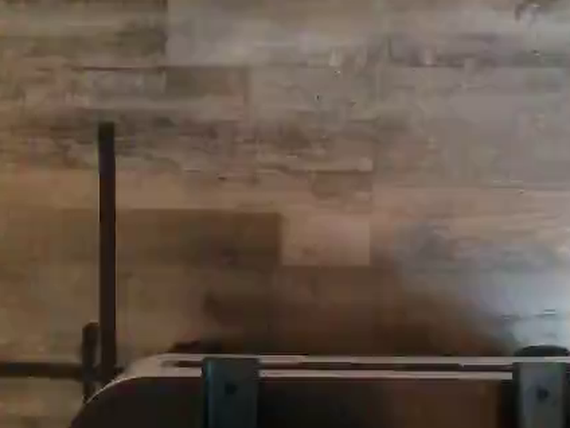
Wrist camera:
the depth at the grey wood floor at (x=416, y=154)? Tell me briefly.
Roughly 95.1 cm.
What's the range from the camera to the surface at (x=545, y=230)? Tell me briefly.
94.2 cm, roughly.
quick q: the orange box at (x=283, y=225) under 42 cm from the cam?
I don't see the orange box anywhere in the frame.
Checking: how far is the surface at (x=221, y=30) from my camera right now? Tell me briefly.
96.5 cm from the camera.
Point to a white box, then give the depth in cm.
There isn't a white box in this view.
